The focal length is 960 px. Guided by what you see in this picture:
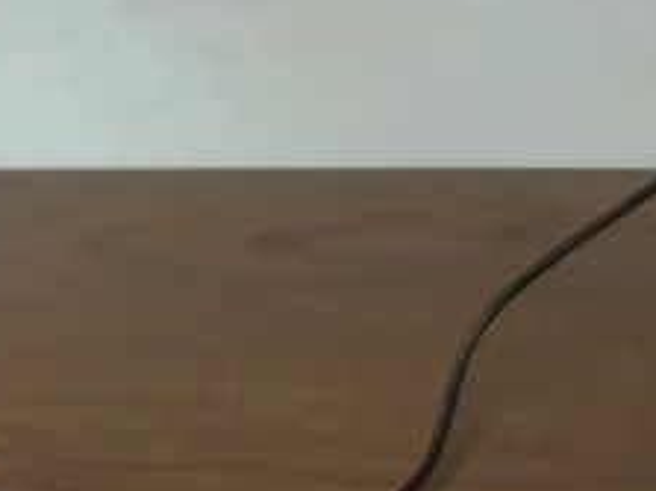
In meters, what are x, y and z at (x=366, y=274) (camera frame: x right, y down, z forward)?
(0.021, 0.016, 0.499)

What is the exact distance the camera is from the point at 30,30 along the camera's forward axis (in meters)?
0.610

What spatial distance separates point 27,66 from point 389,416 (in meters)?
0.363

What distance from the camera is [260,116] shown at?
0.613 m

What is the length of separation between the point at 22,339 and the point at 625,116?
0.368 metres

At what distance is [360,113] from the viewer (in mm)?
602

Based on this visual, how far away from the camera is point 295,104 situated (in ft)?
1.989

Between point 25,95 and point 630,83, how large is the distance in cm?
38.0

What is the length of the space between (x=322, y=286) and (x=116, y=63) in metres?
0.220

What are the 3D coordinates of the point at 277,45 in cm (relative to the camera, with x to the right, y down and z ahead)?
(-2.9, -11.9, 59.0)

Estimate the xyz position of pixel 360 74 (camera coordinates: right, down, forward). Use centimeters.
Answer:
(2.1, -10.3, 59.1)

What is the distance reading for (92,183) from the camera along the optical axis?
63.0 centimetres

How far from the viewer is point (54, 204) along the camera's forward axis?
0.606m

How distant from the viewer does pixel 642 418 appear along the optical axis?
1.237 ft

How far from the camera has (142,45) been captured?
603mm

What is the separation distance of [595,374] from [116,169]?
0.367 meters

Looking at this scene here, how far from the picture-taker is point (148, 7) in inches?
23.27
